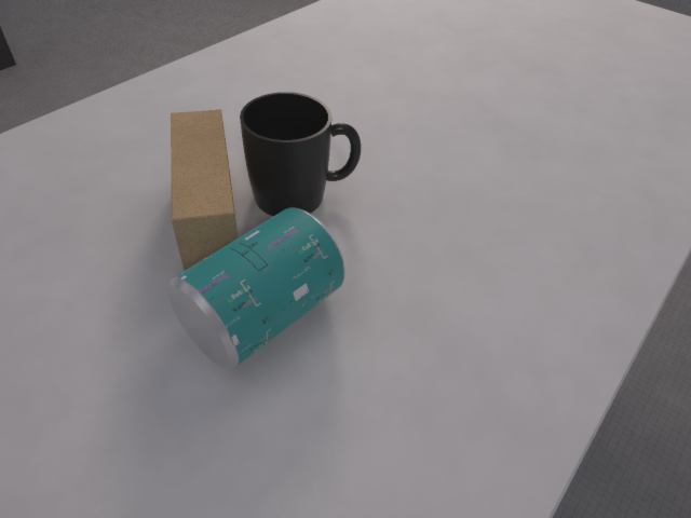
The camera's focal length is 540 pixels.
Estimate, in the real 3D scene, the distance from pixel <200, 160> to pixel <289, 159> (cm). 7.2 cm
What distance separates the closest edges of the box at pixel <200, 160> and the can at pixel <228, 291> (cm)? 0.5 cm
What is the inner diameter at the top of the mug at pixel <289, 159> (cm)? 7.2 cm
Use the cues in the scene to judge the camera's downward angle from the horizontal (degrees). 47°
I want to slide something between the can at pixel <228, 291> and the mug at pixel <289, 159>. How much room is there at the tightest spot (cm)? 4.5 cm
